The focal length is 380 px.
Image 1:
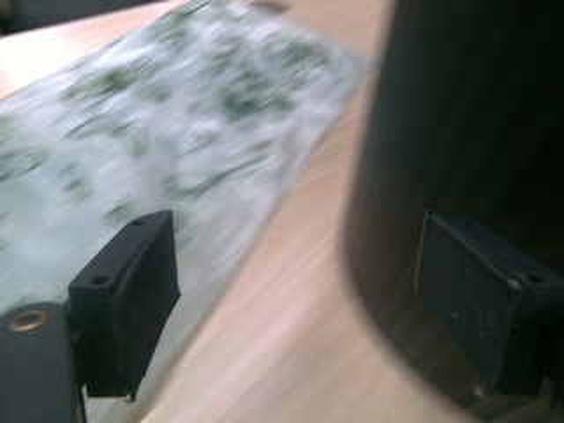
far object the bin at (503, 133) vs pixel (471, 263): the bin at (503, 133)
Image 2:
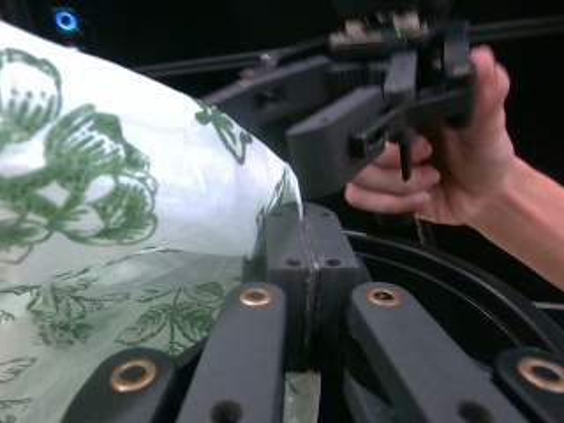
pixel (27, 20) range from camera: 1221 mm
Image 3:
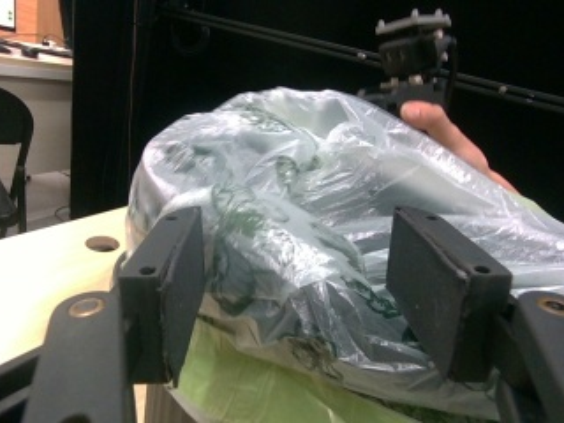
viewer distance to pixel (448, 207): 148 mm
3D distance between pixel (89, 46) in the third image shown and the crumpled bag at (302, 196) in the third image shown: 1467 mm
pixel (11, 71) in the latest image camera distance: 1354 mm
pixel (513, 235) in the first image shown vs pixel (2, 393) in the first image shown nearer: pixel (2, 393) in the first image shown
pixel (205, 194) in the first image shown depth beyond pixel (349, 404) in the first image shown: 76 mm
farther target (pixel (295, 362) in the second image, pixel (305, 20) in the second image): pixel (305, 20) in the second image
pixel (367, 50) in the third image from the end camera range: 414 mm
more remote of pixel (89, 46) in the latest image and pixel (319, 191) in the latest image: pixel (89, 46) in the latest image
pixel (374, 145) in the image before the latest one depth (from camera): 138 mm
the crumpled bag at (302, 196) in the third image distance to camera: 155 mm
